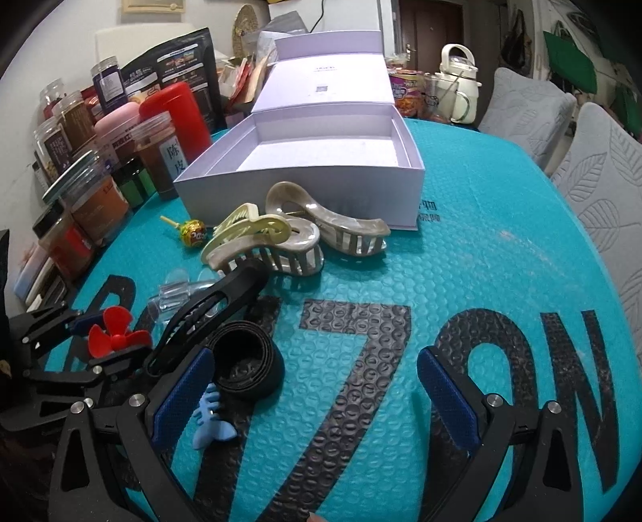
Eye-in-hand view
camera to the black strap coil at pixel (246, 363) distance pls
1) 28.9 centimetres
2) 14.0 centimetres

2)

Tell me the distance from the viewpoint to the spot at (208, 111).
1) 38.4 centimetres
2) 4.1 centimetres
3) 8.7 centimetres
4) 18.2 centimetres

1)

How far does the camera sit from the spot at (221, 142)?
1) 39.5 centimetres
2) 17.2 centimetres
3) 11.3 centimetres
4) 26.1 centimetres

4)

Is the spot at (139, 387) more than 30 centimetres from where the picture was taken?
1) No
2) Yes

1)

